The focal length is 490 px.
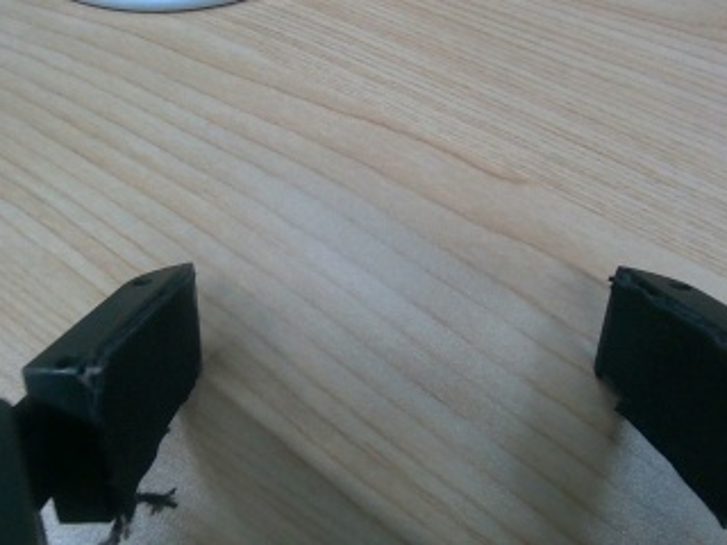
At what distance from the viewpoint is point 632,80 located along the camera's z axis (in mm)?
186

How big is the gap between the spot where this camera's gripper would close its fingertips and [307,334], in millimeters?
35

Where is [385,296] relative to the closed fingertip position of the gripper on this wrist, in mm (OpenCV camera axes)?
(1, -2, 31)

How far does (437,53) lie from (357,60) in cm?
3.1

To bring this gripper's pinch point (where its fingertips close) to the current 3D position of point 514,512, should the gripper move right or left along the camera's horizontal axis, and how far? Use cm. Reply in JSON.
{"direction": "right", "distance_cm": 3.0}

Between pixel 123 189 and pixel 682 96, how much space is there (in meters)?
0.20

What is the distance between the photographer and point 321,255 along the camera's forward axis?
15.0 cm

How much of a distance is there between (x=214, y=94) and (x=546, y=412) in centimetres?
15.8

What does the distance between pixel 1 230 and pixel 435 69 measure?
0.538ft

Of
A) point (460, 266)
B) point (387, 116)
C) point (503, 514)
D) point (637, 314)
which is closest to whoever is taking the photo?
point (637, 314)

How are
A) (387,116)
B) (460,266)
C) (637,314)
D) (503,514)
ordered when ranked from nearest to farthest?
(637,314) → (503,514) → (460,266) → (387,116)

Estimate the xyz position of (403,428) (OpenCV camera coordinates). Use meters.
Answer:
(0.010, 0.040, 0.126)

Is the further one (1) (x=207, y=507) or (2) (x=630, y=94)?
(2) (x=630, y=94)

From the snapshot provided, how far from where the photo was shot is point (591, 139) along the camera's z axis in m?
0.17

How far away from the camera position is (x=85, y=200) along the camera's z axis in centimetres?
16.3

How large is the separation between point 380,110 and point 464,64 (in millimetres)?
41

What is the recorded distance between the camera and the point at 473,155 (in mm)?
169

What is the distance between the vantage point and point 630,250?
0.15 m

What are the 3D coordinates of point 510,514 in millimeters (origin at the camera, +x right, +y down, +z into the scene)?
(35, 57, 117)

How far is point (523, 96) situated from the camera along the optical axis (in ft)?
0.60

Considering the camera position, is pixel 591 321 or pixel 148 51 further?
pixel 148 51

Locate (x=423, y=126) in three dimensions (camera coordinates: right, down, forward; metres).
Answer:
(0.021, -0.052, 0.176)

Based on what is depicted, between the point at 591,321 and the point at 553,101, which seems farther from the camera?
the point at 553,101

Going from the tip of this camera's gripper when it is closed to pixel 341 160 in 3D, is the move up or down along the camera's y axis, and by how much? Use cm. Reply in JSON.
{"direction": "up", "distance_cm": 4.7}

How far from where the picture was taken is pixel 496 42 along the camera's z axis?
197 millimetres

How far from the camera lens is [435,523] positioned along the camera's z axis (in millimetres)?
117

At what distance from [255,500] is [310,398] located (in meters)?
0.03
